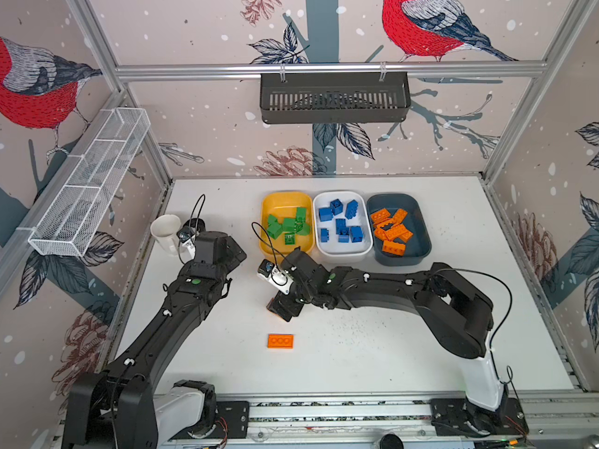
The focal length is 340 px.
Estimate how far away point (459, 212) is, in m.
1.14
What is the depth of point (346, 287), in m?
0.65
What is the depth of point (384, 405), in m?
0.77
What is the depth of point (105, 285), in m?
0.92
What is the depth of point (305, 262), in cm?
71.6
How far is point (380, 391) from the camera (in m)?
0.80
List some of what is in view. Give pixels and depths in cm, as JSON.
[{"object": "orange lego", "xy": [396, 248], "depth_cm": 101.7}, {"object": "blue lego", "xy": [356, 233], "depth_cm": 105.2}, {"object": "orange lego", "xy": [275, 340], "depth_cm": 85.4}, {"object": "blue lego", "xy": [325, 214], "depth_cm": 111.7}, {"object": "white wire mesh tray", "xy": [116, 135], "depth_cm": 91.5}]
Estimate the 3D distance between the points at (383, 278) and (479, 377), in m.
0.23
